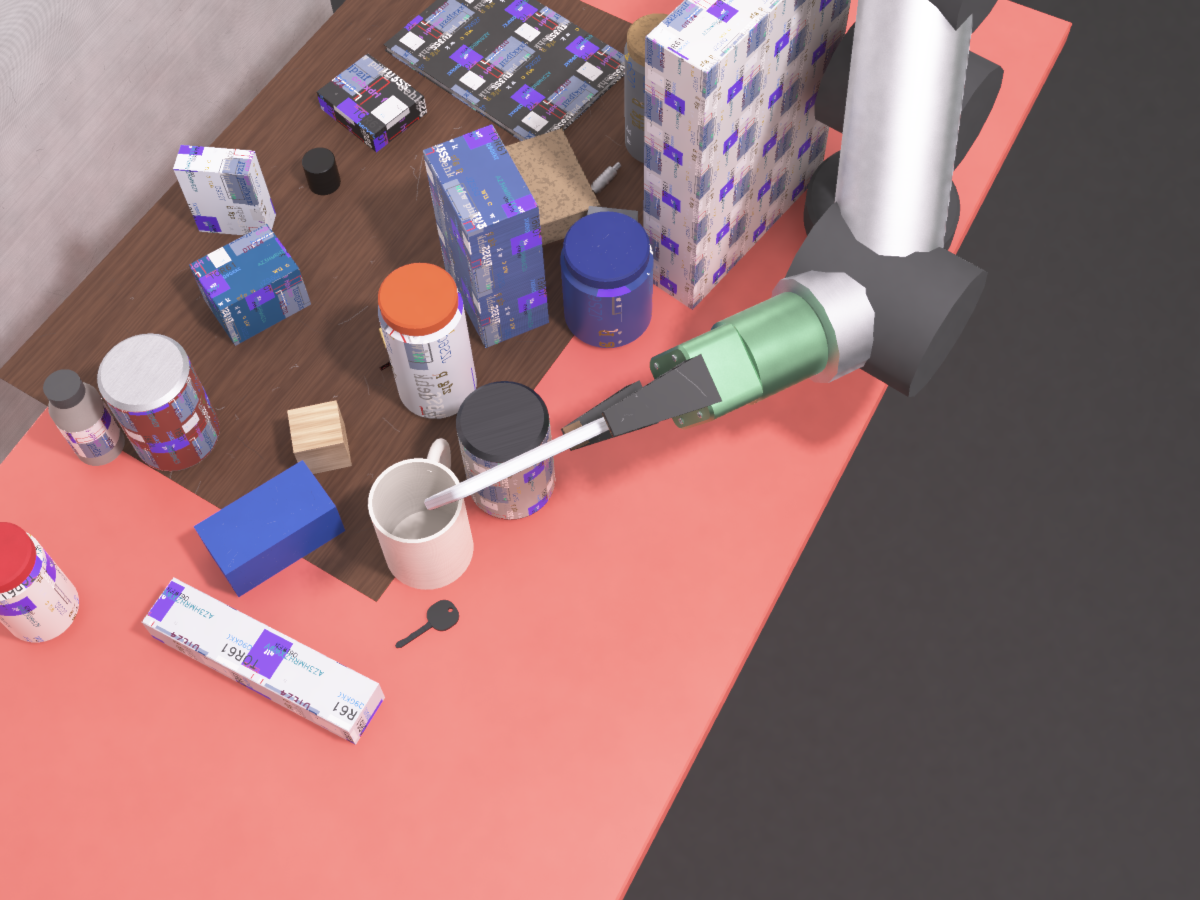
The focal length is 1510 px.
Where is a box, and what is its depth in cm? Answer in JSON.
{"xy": [372, 102], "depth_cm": 145.3}
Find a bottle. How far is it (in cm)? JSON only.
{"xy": [83, 418], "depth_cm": 123.6}
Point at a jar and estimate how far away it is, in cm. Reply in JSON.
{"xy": [427, 339], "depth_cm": 120.1}
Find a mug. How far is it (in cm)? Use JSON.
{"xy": [415, 521], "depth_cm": 126.2}
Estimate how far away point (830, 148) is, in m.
1.449
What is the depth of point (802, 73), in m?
1.244
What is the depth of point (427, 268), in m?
1.212
